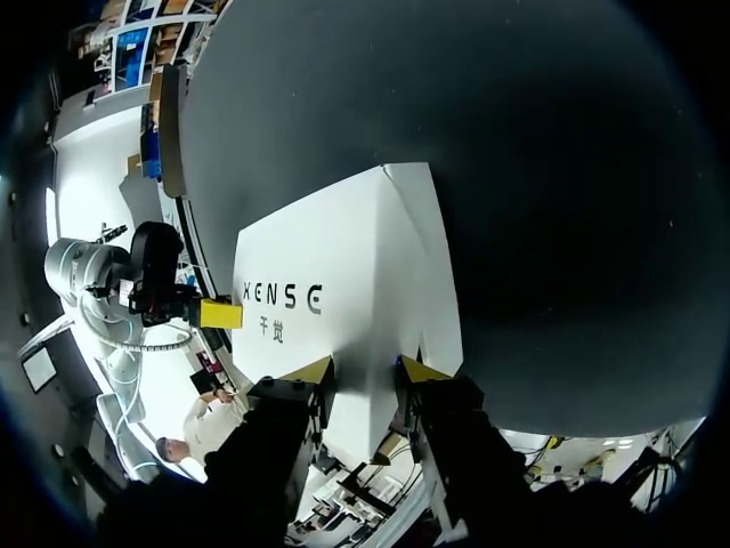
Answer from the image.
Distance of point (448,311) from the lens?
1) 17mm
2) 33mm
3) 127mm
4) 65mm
3) 127mm
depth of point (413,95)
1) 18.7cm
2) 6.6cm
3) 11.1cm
3) 11.1cm
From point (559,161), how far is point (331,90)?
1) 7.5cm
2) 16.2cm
2) 16.2cm
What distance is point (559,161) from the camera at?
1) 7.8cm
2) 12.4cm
1) 7.8cm
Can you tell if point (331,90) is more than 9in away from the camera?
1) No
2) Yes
1) No
